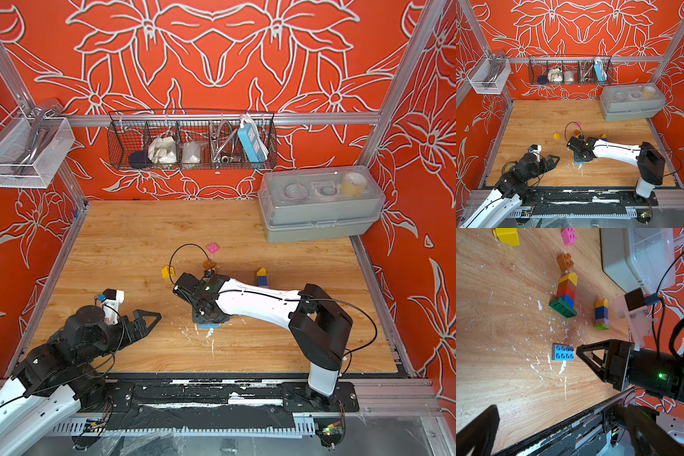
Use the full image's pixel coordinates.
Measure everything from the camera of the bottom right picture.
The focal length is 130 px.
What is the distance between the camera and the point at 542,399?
25.1cm

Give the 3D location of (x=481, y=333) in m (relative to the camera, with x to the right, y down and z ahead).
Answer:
(-0.127, -0.012, 0.173)

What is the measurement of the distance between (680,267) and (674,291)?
0.406 feet

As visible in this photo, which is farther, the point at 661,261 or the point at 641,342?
the point at 661,261

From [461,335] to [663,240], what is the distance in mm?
571

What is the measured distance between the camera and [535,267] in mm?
254

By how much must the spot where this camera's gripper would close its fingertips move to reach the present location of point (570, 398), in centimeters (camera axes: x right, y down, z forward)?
(0.7, 8.2, 22.0)

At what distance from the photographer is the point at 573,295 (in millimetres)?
296

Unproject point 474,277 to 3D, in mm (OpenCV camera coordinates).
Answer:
(-136, -85, 168)

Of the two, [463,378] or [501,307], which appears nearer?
[463,378]

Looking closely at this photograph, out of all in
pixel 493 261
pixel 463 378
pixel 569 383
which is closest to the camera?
pixel 463 378

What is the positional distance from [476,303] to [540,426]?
0.750 ft

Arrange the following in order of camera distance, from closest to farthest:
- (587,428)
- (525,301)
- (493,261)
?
(493,261)
(525,301)
(587,428)

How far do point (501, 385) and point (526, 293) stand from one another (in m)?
0.157

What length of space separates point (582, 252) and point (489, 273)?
31.8 cm

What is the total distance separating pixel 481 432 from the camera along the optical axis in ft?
0.251

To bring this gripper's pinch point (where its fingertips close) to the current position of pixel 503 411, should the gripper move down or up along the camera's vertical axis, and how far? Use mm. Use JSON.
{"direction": "down", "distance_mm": 52}

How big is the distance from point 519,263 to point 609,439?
0.557 meters

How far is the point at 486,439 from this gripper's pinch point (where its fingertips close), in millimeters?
52

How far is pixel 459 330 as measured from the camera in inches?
6.03

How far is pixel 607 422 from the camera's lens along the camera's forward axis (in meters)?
0.450

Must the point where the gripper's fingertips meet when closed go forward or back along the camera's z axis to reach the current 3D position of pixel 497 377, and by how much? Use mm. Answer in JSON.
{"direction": "forward", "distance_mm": 91}

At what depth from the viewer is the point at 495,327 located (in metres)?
0.187

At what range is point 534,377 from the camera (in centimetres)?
23.9

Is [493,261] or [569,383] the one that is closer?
[493,261]

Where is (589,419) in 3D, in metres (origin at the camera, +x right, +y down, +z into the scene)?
(0.055, 0.211, 0.381)

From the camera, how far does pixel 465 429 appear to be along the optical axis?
68mm
